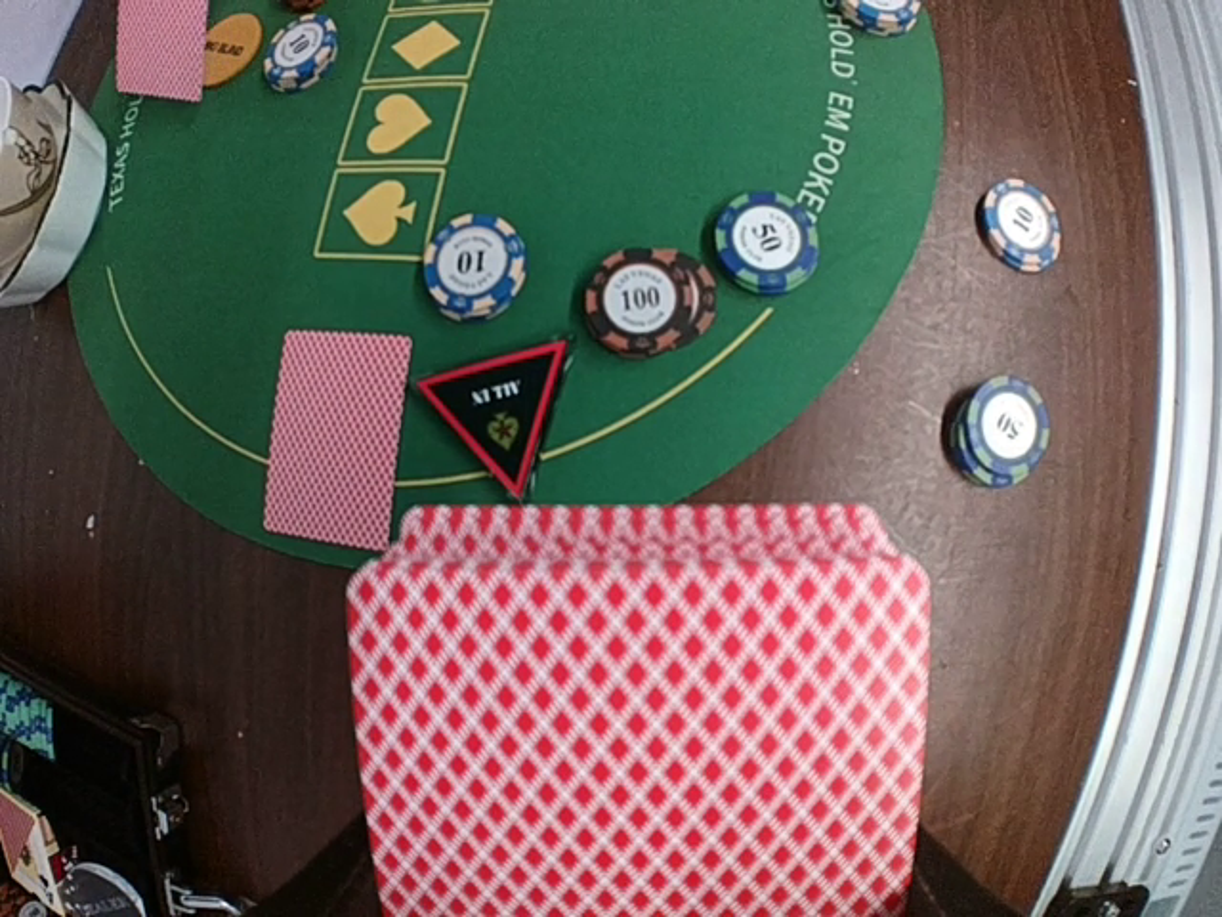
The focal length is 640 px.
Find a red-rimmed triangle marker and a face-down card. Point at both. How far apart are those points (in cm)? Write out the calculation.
Red-rimmed triangle marker: at (497, 405), depth ≈ 23.5 cm
Face-down card: at (338, 438), depth ≈ 25.0 cm
Difference in the image plane ≈ 7.3 cm
Depth difference = 25.0 - 23.5 = 1.5 cm
Distance = sqrt(difference in the image plane^2 + depth difference^2) = sqrt(7.3^2 + 1.5^2) = 7.5 cm
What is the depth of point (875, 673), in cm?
6.1
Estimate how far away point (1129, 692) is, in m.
0.234
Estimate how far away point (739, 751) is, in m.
0.061
